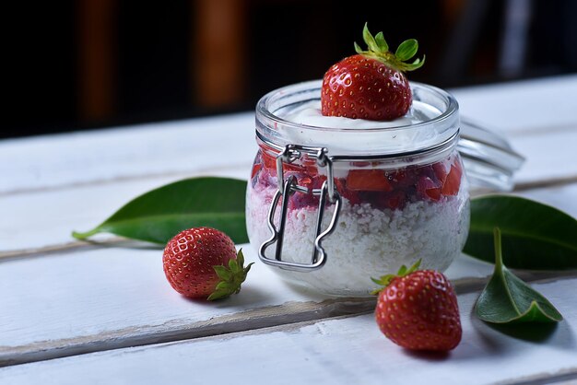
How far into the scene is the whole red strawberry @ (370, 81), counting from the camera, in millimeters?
~561 mm
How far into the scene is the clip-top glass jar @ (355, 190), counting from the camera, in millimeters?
~549 mm
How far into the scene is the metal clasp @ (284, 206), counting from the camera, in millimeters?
~552 mm
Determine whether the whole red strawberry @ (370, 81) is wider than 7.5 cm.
no
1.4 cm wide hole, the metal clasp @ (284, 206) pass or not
no
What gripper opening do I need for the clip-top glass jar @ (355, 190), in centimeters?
~9.1 cm
